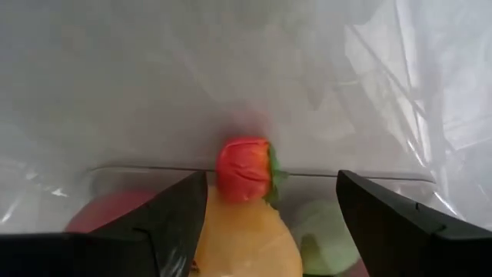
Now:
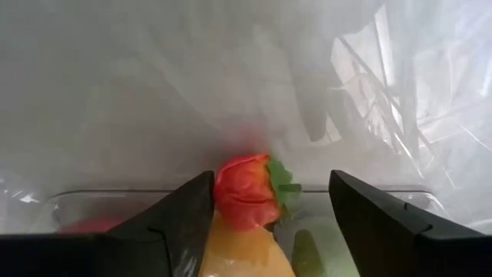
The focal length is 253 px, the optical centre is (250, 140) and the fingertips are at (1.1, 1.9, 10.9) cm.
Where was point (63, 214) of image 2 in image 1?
[99, 186]
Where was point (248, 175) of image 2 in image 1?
[251, 155]
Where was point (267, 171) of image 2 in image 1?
[267, 156]
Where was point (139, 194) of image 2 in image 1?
[160, 170]
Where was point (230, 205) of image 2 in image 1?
[232, 177]
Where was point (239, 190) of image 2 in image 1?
[241, 166]
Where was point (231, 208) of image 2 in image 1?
[233, 180]
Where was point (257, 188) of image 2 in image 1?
[257, 168]
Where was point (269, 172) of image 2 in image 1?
[269, 157]
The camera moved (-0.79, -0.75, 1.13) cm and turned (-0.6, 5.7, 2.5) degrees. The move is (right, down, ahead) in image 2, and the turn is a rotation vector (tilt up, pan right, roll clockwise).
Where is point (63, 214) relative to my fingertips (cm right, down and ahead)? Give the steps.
In image 1: (99, 186)
Lens distortion: small
With the camera's turn undone = (99, 186) rotated by (0.6, -5.7, -2.5) degrees = (65, 194)
Shift in y = 194 − 214 = -20 px
Pixels from centre = 194 − 140 = 54 px
Depth = (focal length × move down − pixels from centre × move ahead) ÷ shift = (253 × (-0.75) − 54 × 1.13) ÷ (-20) = (-189.75 − 61.02) ÷ (-20) = -250.77 ÷ (-20) = 12.5 cm
Right of the camera ≈ -9.4 cm
Down from the camera ≈ 3.7 cm
Offset = (right, down, depth) − fingertips = (-9.4, 3.7, 12.5) − (1.1, 1.9, 10.9) = (-10.5, 1.8, 1.6) cm
Would the fingertips close on that exact spot? no
